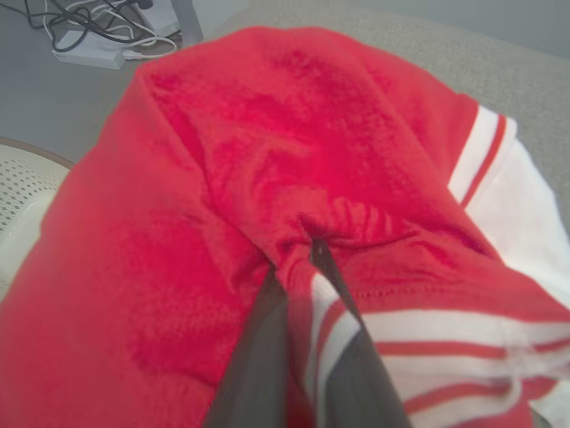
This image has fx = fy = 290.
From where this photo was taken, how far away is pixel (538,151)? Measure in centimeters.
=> 17.2 centimeters
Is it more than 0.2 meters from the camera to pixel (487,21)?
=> Yep
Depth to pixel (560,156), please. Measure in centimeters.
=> 16.9 centimeters
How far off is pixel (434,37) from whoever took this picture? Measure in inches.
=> 9.4 inches
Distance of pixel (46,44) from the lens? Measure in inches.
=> 36.5 inches
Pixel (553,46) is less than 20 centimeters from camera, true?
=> Nope
